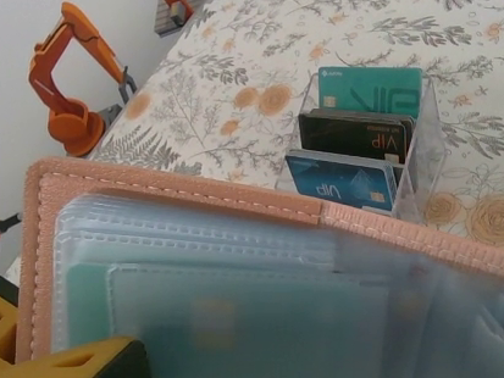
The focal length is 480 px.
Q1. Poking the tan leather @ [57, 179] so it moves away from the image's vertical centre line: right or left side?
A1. Right.

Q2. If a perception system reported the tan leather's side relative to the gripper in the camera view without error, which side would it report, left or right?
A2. Left.

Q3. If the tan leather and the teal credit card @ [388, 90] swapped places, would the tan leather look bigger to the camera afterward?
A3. No.

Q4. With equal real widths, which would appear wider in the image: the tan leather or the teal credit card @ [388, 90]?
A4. The tan leather.

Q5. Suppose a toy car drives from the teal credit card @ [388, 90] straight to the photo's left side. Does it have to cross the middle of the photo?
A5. Yes.

